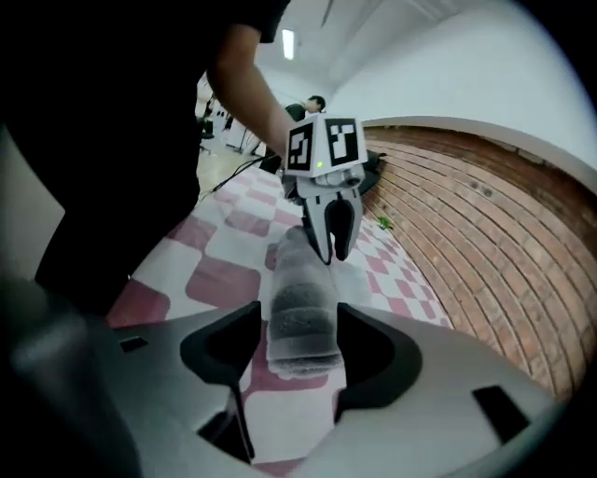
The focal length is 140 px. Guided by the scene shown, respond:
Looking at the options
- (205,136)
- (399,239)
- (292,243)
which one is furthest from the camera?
(205,136)

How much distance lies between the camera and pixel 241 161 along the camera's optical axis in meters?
3.168

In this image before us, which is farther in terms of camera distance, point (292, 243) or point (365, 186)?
point (365, 186)

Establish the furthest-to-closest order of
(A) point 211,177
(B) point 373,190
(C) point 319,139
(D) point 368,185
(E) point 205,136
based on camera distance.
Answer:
(E) point 205,136, (A) point 211,177, (B) point 373,190, (D) point 368,185, (C) point 319,139

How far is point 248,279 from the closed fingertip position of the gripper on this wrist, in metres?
0.093

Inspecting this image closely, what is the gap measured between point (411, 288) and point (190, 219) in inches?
22.98

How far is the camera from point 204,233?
0.196 m

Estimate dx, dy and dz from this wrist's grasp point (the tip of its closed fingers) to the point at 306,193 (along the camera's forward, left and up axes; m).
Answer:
(0.063, -0.014, 0.105)

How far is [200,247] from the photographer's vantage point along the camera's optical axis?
0.574ft

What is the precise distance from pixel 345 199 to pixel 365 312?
16.4 cm

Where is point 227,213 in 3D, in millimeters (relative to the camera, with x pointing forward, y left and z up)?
(259, 145, 45)

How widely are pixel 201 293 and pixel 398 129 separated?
1.439 metres

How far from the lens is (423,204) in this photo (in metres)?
0.573

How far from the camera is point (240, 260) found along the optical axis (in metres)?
0.193

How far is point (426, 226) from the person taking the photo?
1.764ft

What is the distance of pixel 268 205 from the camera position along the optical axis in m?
0.352

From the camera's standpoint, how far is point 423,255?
0.516 metres

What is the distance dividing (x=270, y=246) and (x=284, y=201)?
21.5 cm

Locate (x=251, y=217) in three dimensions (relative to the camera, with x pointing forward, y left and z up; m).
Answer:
(0.285, 0.102, 0.040)

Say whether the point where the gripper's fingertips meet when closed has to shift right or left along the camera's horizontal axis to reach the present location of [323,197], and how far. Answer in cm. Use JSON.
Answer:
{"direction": "right", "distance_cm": 3.7}

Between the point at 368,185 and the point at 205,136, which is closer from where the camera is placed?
the point at 368,185

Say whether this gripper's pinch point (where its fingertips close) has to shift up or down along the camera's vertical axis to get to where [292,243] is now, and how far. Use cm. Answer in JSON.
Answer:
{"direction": "up", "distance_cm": 4.3}

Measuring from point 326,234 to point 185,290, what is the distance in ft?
0.612

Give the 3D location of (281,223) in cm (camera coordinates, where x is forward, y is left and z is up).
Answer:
(31.4, 4.3, 2.8)

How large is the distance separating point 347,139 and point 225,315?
0.635ft

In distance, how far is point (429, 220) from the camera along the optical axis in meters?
0.528

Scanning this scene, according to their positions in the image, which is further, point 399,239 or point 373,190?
point 373,190
